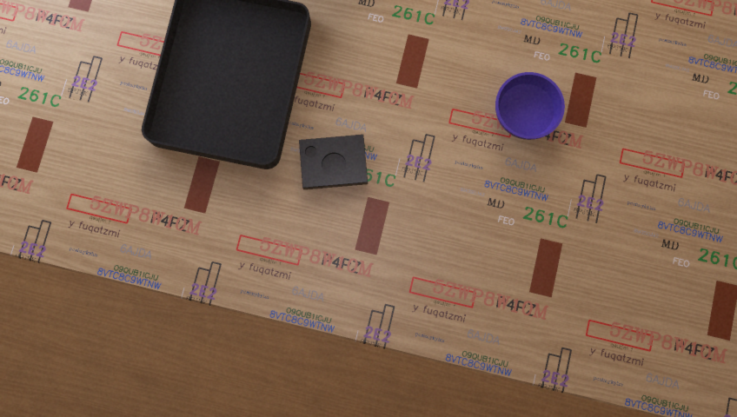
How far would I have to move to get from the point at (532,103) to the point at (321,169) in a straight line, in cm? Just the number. 22
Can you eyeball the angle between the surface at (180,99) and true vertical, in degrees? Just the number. 90
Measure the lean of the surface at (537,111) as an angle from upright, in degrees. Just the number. 90
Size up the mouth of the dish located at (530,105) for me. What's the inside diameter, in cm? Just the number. 6
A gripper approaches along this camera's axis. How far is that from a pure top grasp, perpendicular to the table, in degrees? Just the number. 9
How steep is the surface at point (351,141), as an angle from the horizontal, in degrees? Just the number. 0
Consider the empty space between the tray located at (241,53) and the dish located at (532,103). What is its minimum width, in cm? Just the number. 20
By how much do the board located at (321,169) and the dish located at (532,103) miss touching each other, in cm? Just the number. 13
